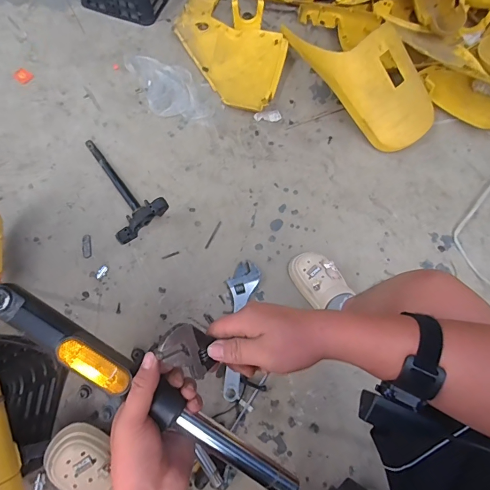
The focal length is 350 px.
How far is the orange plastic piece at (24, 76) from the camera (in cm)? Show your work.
Edges: (15, 71), (30, 81)
Physical size ~ 6.3 cm
Size in pixels = sqrt((30 - 15)**2 + (81 - 71)**2) = 18 px
Depth = focal length * physical size / size in pixels = 350 * 6.3 / 18 = 122.5 cm
